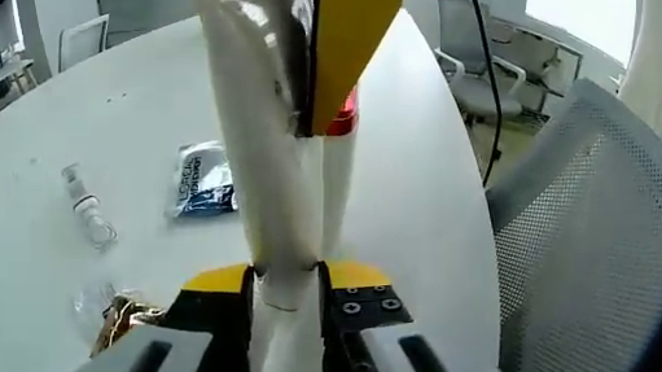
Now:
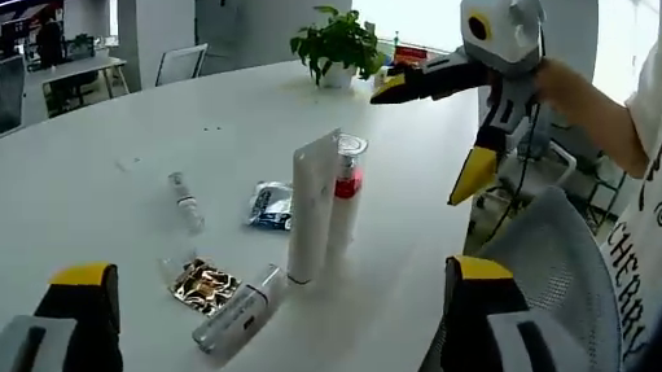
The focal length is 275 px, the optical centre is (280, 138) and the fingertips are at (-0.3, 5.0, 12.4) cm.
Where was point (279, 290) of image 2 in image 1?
[262, 317]
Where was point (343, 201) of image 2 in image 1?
[338, 143]
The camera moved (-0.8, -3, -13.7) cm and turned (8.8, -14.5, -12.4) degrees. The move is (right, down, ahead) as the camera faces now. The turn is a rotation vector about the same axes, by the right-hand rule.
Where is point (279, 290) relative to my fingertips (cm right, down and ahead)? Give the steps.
Same point in image 1: (262, 317)
Lens distortion: significant, but it mostly cancels in the depth
Corrected for the turn = (262, 317) rotated by (-8.8, 14.5, 12.4) degrees = (286, 382)
Shift in y = 382 - 290 = 92 px
Pixels from centre = 382 - 138 = 244 px
Depth = (focal length · move down - pixels from centre · move ahead) / shift = (275 · (-3) - 244 · (-13.7)) / 92 = (-825 - (-3342.8)) / 92 = 2517.8 / 92 = 27.4 cm
Right of the camera ≈ -0.2 cm
Down from the camera ≈ 17.1 cm
From the fingertips = (right, down, depth) - fingertips = (-0.2, 17.1, 27.4) - (-0.3, 5.0, 12.4) = (0.1, 12.1, 15.0) cm
Is that point where the fingertips would close? no
